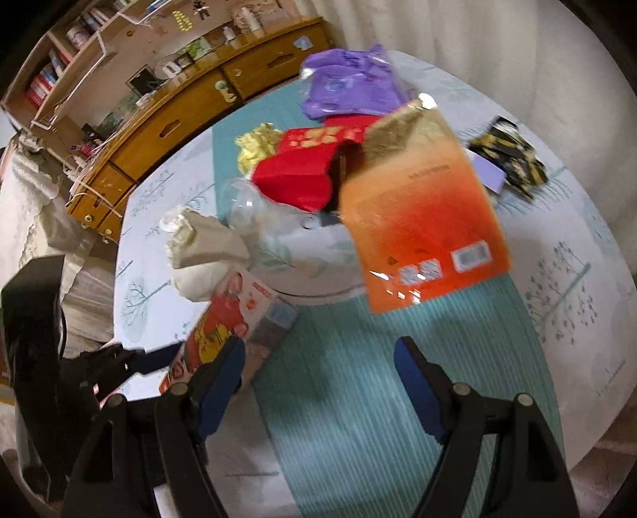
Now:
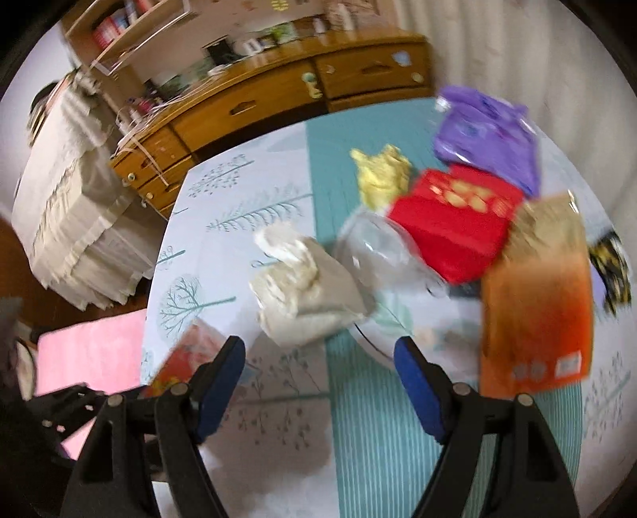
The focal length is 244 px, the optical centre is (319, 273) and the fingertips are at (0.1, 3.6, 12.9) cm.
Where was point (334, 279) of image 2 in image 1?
[213, 235]
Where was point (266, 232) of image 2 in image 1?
[164, 218]
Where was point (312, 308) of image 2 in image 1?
[193, 258]
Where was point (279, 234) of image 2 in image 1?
[171, 215]
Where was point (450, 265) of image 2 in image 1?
[303, 197]
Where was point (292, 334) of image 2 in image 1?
[194, 288]
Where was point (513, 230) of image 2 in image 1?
[363, 148]
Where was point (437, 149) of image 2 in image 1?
[307, 112]
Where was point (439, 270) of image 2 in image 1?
[297, 204]
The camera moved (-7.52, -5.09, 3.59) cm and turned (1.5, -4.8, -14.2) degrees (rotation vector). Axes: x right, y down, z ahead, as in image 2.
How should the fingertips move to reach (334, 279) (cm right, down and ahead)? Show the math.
Match in image 1: (213, 235)
Lens distortion: too large to triangulate
Depth by eye ~ 16.2 cm
Right of the camera = (x - centre x) * depth / focal length = (334 - 319) * 16.2 / 244 = 1.0 cm
Down from the camera = (y - centre y) * depth / focal length = (279 - 273) * 16.2 / 244 = 0.4 cm
From the fingertips = (right, down, depth) - fingertips = (1.0, 0.4, 16.2) - (0.1, 3.6, 12.9) = (0.9, -3.2, 3.3) cm
Between the fingers? no
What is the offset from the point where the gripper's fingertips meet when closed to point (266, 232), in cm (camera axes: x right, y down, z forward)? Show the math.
Match in image 1: (164, 218)
Lens distortion: too large to triangulate
Depth by eye ~ 17.0 cm
Right of the camera = (x - centre x) * depth / focal length = (266 - 319) * 17.0 / 244 = -3.7 cm
Down from the camera = (y - centre y) * depth / focal length = (232 - 273) * 17.0 / 244 = -2.9 cm
From the fingertips = (right, down, depth) - fingertips = (-3.7, -2.9, 17.0) - (0.1, 3.6, 12.9) = (-3.8, -6.5, 4.1) cm
Between the fingers? no
